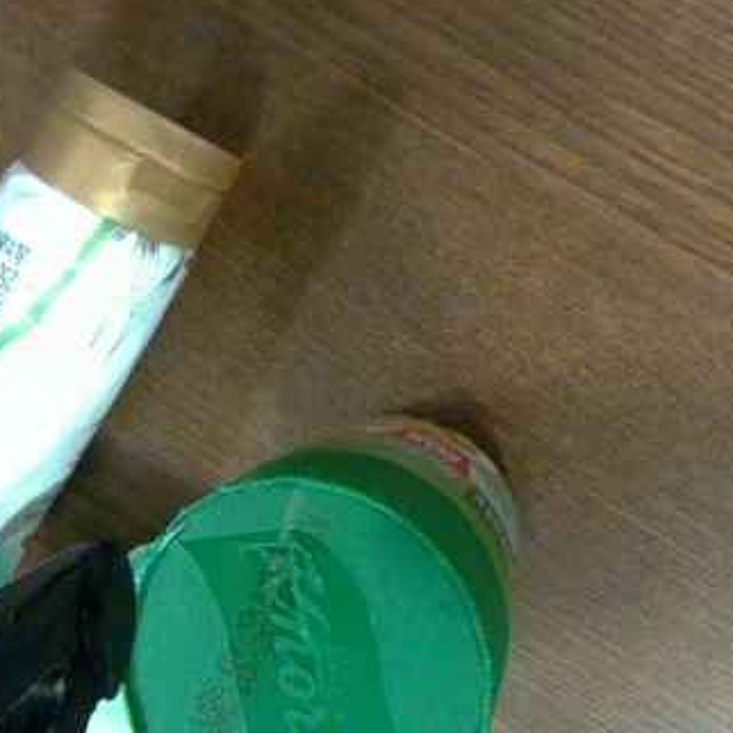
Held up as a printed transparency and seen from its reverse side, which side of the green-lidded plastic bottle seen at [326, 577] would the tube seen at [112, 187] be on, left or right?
Right.
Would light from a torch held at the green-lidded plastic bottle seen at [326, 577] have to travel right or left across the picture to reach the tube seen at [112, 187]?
Left.
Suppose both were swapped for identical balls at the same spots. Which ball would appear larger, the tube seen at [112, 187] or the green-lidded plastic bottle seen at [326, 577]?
The green-lidded plastic bottle.
